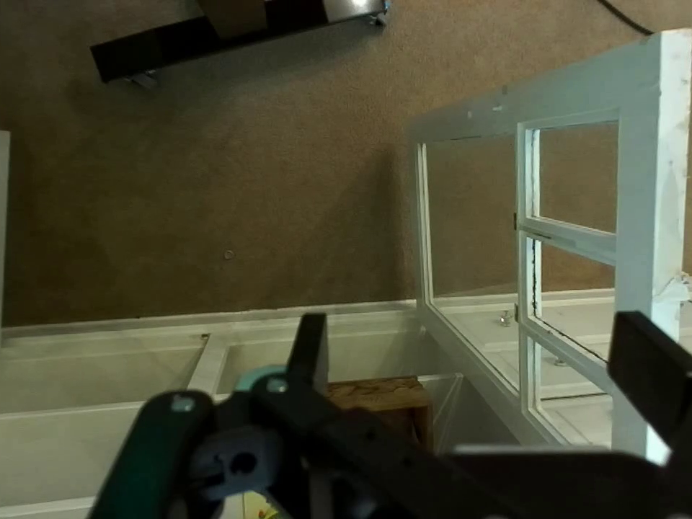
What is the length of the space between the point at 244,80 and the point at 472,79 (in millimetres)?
541

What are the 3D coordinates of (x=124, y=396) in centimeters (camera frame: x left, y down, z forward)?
(52.0, 32.2, 127.2)

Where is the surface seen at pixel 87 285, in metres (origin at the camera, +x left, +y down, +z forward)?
(0.622, 0.062, 1.310)

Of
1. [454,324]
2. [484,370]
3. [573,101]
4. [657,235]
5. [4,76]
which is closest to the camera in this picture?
[657,235]

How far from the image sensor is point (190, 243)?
1308 millimetres

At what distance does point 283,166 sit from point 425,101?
14.82 inches

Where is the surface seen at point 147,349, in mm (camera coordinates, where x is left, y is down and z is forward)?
(461, 211, 1256)

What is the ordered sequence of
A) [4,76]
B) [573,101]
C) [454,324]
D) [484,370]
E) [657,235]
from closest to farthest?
[657,235] → [573,101] → [484,370] → [454,324] → [4,76]

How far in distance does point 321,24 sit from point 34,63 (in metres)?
0.654

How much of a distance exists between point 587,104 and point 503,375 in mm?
420

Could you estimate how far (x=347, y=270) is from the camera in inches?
53.19

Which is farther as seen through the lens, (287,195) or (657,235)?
(287,195)

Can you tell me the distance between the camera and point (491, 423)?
3.192 ft

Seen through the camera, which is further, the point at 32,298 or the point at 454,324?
the point at 32,298

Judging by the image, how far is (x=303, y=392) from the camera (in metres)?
0.114

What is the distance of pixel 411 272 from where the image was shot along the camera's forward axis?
1356 mm

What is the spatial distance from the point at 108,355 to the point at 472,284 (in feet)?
2.879

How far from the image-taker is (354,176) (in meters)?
1.296

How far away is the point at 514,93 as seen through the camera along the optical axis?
615 millimetres

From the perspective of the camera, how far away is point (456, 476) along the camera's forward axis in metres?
0.079

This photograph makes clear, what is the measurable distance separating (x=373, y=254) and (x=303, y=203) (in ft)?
0.716

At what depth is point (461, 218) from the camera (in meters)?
1.246

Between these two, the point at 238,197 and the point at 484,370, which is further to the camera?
the point at 238,197
